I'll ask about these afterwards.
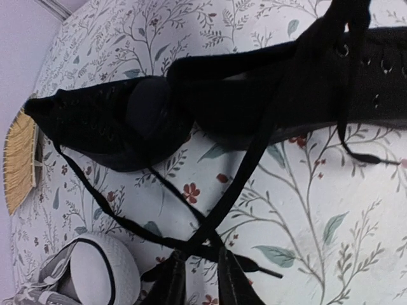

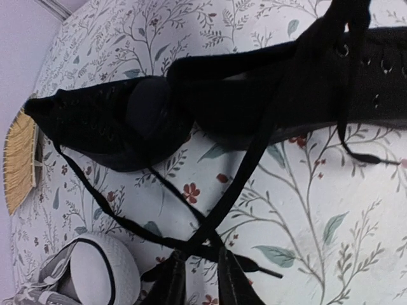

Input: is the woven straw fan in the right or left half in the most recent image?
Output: left
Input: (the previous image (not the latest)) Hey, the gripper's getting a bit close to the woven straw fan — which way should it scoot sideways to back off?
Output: right
